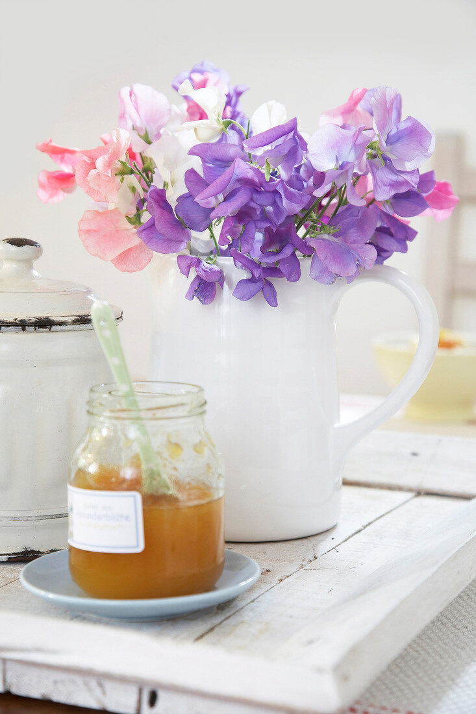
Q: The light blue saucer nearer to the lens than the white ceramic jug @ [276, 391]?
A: yep
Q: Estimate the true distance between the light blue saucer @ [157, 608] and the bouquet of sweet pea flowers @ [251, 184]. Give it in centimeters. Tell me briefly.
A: Just about 25.0cm.
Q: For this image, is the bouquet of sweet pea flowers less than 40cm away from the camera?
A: nope
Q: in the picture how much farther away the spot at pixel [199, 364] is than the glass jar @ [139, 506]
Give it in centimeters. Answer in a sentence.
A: The spot at pixel [199, 364] is farther by 15.2cm.
